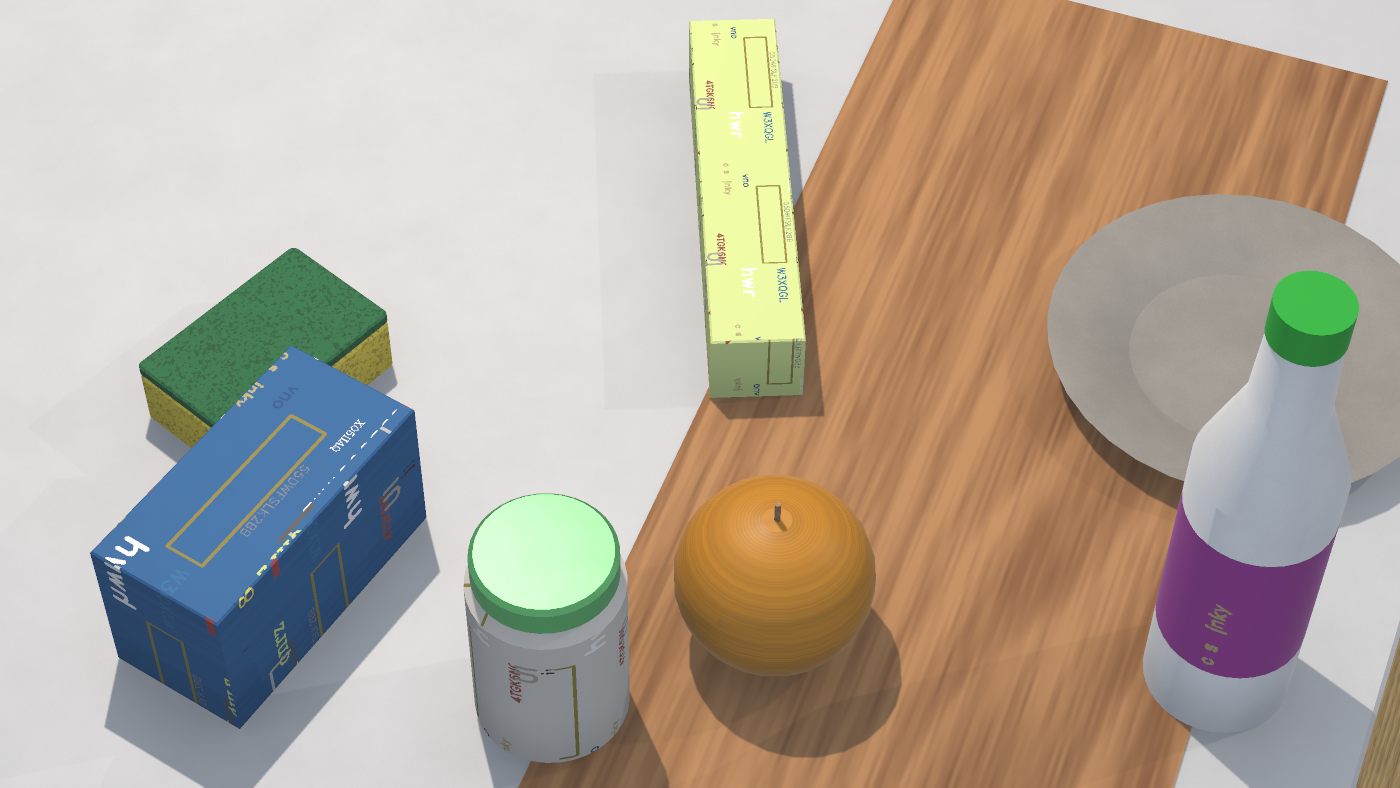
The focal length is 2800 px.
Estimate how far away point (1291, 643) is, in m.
1.10
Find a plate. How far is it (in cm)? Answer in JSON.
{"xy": [1200, 317], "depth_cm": 127.2}
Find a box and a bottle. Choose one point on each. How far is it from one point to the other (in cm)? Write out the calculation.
Box: pixel (745, 211), depth ≈ 126.4 cm
Bottle: pixel (1256, 520), depth ≈ 103.0 cm
Gap across the image ≈ 22.5 cm
Depth gap = 126.4 − 103.0 = 23.4 cm
Straight-line distance = √(gap across the image² + depth gap²) = √(22.5² + 23.4²) = 32.5 cm
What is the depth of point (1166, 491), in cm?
121.5
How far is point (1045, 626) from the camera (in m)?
1.17
